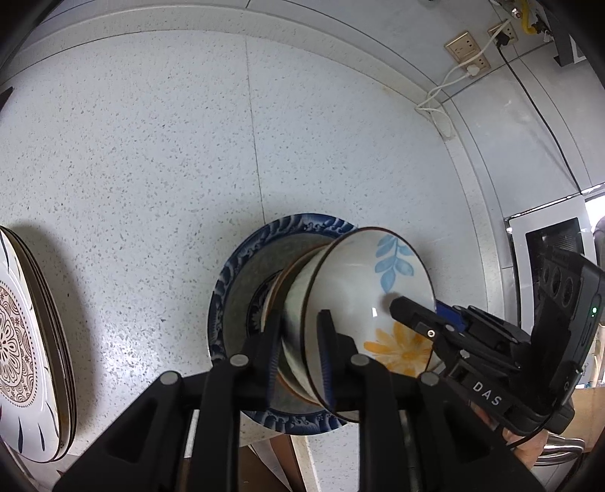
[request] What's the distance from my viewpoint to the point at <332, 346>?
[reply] 3.5 inches
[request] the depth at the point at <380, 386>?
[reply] 2.5 inches
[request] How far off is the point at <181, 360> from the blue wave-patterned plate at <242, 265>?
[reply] 3.7 inches
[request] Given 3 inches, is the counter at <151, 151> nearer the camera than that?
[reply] No
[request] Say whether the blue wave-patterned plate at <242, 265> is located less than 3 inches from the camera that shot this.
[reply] No
